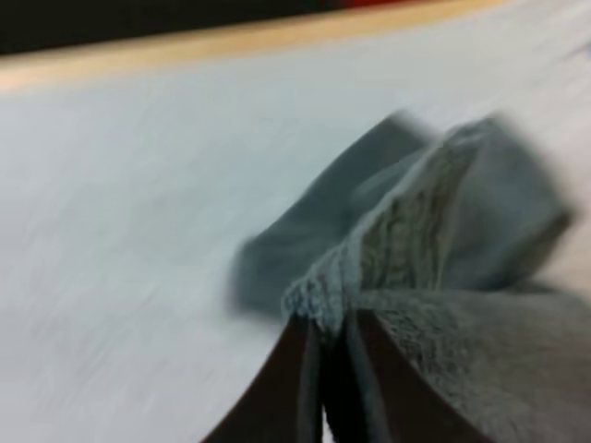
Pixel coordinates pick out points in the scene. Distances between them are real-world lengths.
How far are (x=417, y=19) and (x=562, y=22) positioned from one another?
0.369 ft

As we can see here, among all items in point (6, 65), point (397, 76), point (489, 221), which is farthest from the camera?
point (6, 65)

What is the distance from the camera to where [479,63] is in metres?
0.44

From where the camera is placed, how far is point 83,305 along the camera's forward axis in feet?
1.44

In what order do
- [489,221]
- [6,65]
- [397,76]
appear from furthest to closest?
1. [6,65]
2. [397,76]
3. [489,221]

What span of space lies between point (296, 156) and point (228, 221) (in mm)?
75

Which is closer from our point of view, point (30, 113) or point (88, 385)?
point (88, 385)

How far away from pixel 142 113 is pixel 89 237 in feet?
0.40

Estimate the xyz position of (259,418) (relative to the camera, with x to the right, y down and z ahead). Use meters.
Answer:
(-0.006, 0.025, 0.074)

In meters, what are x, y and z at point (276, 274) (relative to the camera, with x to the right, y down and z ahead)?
(-0.019, 0.033, 0.410)

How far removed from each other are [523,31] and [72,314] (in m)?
0.41

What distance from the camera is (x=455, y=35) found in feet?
1.51

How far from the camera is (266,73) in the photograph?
488 mm

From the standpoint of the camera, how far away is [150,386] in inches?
15.82

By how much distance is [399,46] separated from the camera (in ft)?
1.54

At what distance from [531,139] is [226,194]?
232 mm

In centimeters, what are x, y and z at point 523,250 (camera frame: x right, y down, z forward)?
(14.3, 1.3, 36.7)

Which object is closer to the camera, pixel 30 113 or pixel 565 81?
pixel 565 81

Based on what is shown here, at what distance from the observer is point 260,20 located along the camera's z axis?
52.0 centimetres

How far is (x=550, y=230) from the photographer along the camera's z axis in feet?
1.22

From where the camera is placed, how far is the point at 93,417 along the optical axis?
402 mm

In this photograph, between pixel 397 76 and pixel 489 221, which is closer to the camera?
pixel 489 221

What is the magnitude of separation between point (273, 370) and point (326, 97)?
40.0 centimetres
